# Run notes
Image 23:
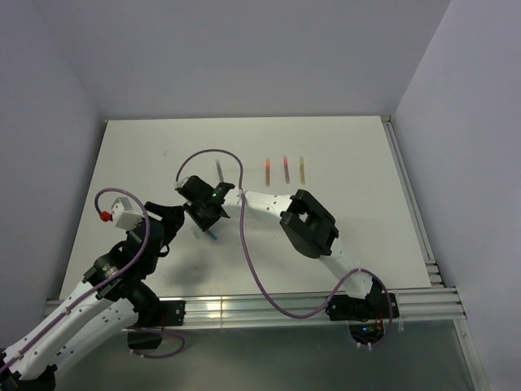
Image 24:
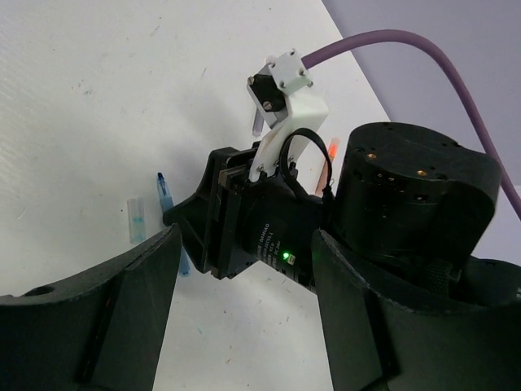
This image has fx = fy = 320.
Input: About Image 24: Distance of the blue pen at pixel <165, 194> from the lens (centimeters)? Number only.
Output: 31.2
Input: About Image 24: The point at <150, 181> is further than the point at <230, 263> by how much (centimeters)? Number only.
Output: 7.4
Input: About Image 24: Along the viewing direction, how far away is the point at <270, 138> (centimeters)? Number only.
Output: 19.8
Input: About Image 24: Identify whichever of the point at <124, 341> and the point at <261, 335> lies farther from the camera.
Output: point at <261, 335>
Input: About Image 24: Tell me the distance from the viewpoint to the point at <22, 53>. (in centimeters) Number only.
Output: 23.9
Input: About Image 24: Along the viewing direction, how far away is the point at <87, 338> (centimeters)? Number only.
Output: 7.0
